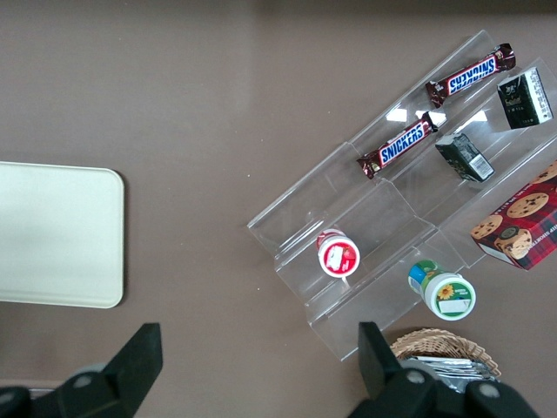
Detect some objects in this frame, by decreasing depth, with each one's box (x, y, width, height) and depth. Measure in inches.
- clear plastic organizer tray: [248, 30, 309, 330]; 23.6 in
- round wicker basket: [391, 328, 110, 48]; 23.3 in
- chocolate bar: [358, 112, 80, 67]; 20.7 in
- chocolate bar: [435, 133, 59, 49]; 19.0 in
- white green plastic jar: [408, 260, 68, 60]; 14.8 in

